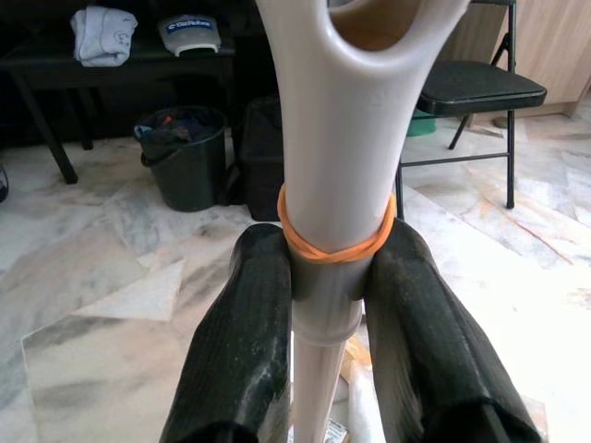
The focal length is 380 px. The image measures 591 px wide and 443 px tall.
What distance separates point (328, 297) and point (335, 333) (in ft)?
0.073

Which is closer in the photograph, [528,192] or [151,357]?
[151,357]

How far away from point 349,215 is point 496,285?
1.136m

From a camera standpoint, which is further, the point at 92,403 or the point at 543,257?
the point at 543,257

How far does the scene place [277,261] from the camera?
7.5 cm

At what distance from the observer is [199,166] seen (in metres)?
1.170

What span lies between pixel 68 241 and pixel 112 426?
62.8 cm

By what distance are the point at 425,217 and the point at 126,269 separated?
953 millimetres

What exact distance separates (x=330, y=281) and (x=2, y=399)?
3.437 ft

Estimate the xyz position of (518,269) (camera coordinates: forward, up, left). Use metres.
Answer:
(1.098, -0.149, -0.643)

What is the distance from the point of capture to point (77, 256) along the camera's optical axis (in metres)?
1.117

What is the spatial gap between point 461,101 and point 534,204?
1.850 feet

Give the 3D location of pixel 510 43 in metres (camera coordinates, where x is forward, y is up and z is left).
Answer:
(1.236, 0.575, -0.695)

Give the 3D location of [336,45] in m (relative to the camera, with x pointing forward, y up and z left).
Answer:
(0.063, 0.029, -0.006)

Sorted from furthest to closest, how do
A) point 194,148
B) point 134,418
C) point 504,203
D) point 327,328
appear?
point 504,203 → point 194,148 → point 134,418 → point 327,328

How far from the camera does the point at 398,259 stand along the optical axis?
2.93 inches

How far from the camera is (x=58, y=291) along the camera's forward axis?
101.7 centimetres

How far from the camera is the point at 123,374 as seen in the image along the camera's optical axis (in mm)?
849

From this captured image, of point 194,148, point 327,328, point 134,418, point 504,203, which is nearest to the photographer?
point 327,328

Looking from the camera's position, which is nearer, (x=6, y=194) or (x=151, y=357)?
(x=151, y=357)

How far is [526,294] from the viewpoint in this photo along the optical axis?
1.025 m

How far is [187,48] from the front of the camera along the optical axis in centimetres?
116.0

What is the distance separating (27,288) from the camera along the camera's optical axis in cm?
102.2
